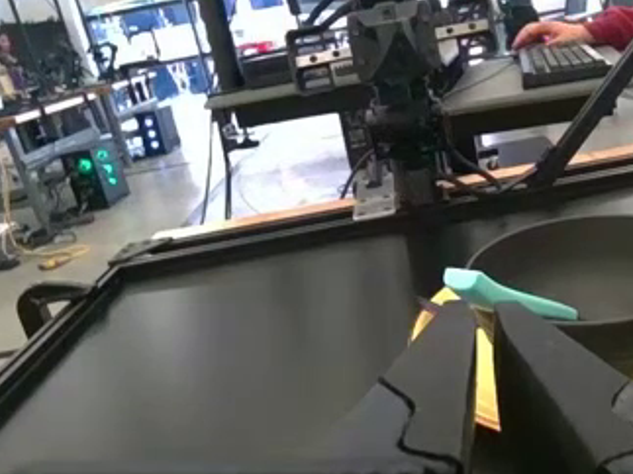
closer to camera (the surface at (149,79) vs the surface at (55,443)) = The surface at (55,443).
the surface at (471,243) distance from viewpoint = 0.643m.
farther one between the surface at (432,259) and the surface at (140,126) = The surface at (140,126).
